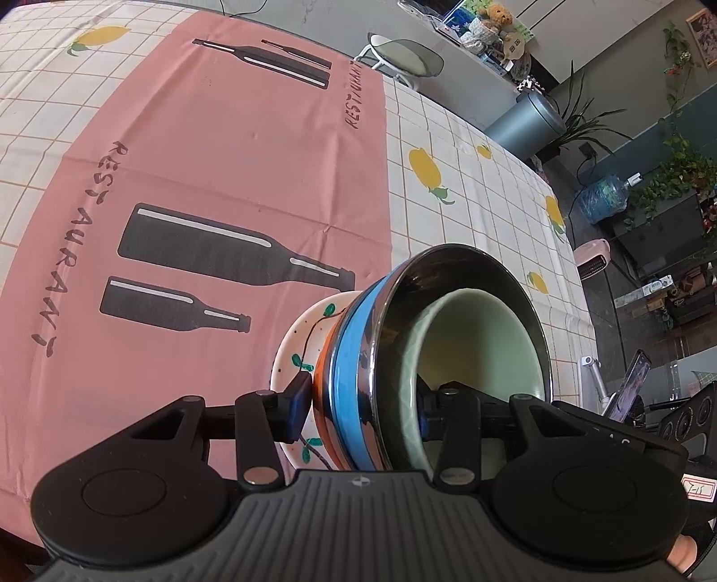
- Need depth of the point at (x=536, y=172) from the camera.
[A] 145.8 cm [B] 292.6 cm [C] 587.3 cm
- A
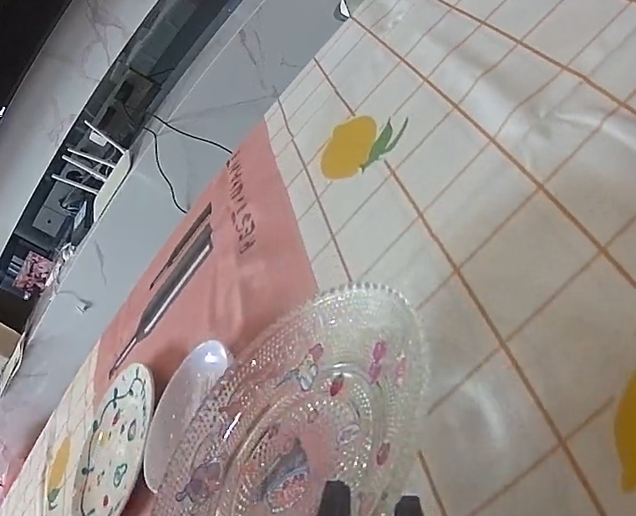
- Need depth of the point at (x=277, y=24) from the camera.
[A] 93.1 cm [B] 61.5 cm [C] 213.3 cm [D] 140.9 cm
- D
